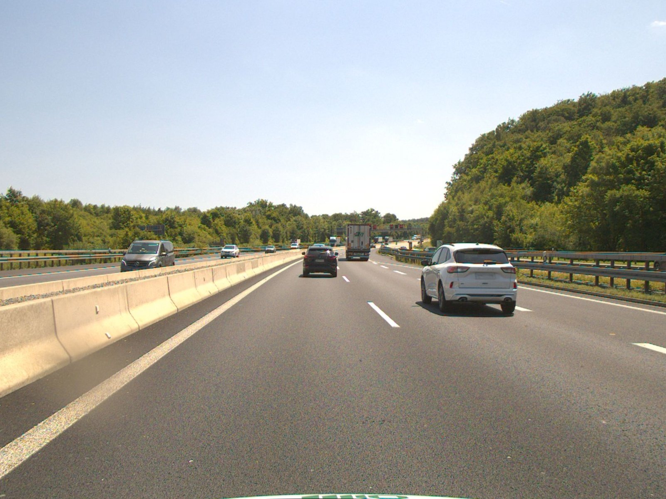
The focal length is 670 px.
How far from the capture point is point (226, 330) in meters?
12.2

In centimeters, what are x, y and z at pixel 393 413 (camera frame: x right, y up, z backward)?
(56, -146, -630)

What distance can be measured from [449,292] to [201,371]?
29.1ft

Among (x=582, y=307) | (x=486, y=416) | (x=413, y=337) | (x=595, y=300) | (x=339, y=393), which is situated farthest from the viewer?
(x=595, y=300)

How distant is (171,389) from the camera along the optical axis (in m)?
7.22

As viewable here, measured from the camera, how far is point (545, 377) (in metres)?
8.10

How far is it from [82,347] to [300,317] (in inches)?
252

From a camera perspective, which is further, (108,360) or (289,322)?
(289,322)

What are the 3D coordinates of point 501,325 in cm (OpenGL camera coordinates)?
(342, -147, -1373)

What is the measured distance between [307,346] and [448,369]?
2639 millimetres

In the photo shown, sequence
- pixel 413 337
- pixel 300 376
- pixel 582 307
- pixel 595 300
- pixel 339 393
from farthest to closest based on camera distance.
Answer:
pixel 595 300 > pixel 582 307 > pixel 413 337 > pixel 300 376 > pixel 339 393

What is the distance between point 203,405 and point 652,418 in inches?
166

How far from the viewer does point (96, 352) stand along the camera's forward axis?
9492 mm

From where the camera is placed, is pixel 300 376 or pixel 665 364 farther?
pixel 665 364

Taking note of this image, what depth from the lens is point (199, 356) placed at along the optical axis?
30.7 ft

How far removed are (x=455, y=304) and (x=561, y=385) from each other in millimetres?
7623

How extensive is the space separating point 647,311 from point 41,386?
15.1 m

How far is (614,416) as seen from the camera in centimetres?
635

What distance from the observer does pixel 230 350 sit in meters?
9.91

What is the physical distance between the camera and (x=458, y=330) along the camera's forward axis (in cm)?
1285

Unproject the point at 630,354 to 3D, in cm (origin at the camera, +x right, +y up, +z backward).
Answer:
(439, -148, -1003)

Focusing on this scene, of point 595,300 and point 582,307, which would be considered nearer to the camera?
point 582,307

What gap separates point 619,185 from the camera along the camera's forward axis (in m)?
76.6
